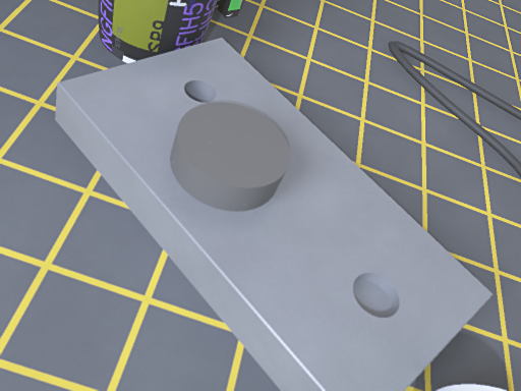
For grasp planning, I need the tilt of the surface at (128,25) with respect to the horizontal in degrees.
86
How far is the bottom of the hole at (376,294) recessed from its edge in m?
0.006
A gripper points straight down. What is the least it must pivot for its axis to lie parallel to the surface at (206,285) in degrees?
0
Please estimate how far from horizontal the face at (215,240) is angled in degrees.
0
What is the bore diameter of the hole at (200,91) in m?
0.016
